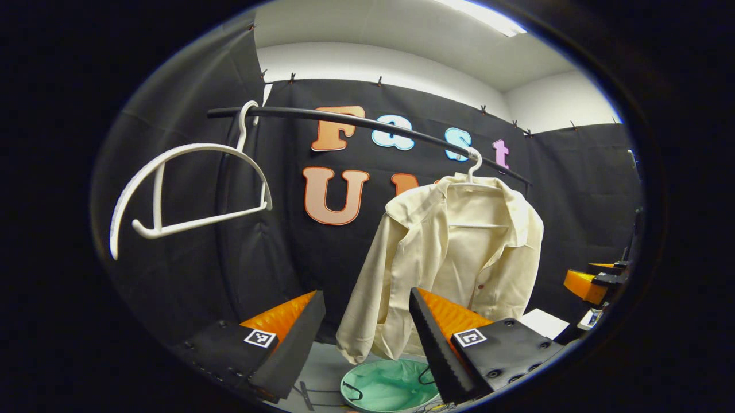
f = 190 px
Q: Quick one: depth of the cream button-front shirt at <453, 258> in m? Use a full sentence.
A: Along the camera's viewing axis, the cream button-front shirt at <453, 258> is 0.383m out.
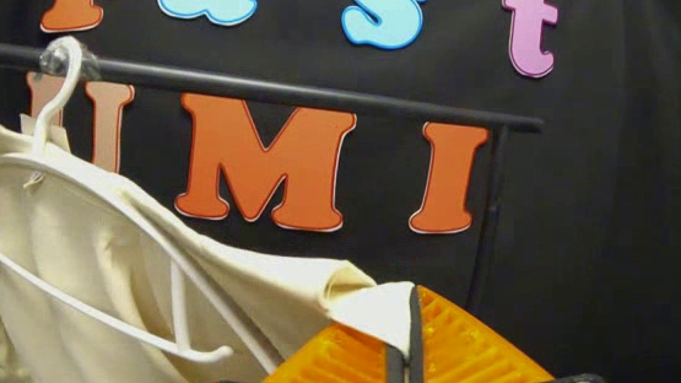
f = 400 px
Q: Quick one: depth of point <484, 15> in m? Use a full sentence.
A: Along the camera's viewing axis, point <484, 15> is 0.826m out.
